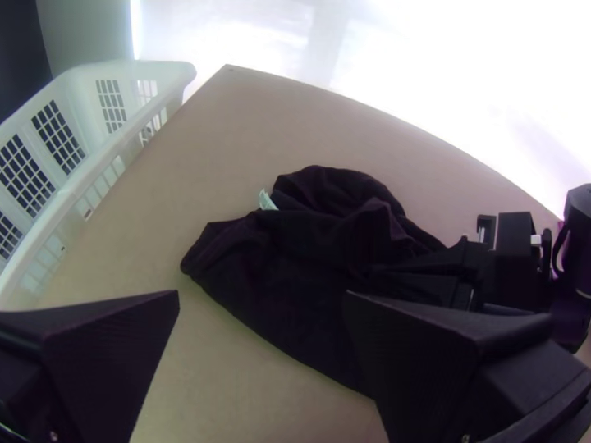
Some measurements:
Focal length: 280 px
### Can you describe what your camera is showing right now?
A crumpled dark piece of clothing lies on a tan tabletop near a white plastic basket, with black gripper fingers in the foreground and another black robotic device at the right.

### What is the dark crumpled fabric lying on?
A tan tabletop

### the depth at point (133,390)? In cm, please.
Approximately 6.2 centimetres.

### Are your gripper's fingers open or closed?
Open

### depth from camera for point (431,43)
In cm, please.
Approximately 52.1 centimetres.

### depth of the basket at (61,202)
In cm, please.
Approximately 23.2 centimetres.

